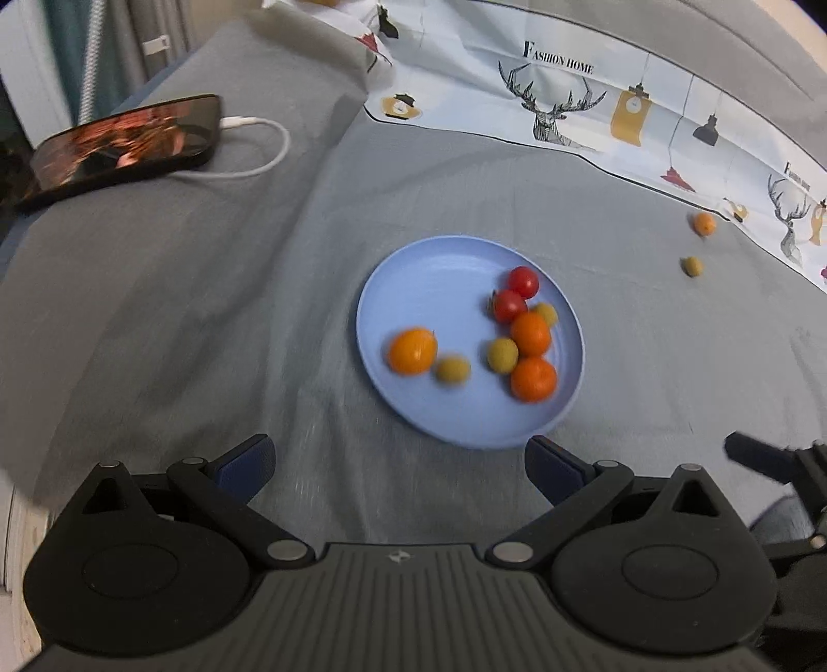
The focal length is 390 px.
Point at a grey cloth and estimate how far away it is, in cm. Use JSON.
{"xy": [176, 318], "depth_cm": 18.0}
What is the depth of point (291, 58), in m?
0.274
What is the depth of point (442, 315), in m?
0.322
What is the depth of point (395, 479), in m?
0.261
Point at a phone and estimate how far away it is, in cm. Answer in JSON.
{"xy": [150, 141], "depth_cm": 17.2}
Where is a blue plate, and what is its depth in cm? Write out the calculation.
Position in the image: (438, 283)
Edges: (375, 269), (565, 414)
Apparent size = √((565 - 375)² + (414 - 269)²) = 239 px
Physical size ≈ 19.1 cm
Depth = focal length × physical size / apparent size = 390 × 19.1 / 239 = 31.2 cm
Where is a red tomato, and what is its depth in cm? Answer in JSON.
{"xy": [523, 280], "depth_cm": 32.4}
